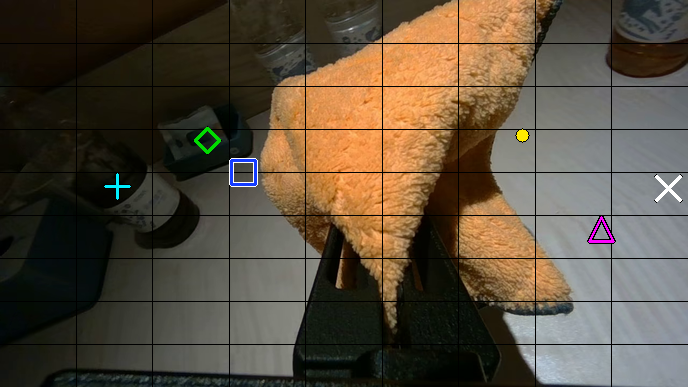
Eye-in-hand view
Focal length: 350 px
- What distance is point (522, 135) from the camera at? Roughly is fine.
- about 350 mm
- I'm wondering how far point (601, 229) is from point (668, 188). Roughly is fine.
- about 64 mm
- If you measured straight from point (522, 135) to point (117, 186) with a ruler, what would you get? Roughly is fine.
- about 405 mm
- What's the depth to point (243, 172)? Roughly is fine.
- about 452 mm
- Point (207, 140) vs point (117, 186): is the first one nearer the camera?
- no
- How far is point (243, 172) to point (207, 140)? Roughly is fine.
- about 67 mm
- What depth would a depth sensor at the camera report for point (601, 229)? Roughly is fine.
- about 279 mm
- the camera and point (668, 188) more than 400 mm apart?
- no
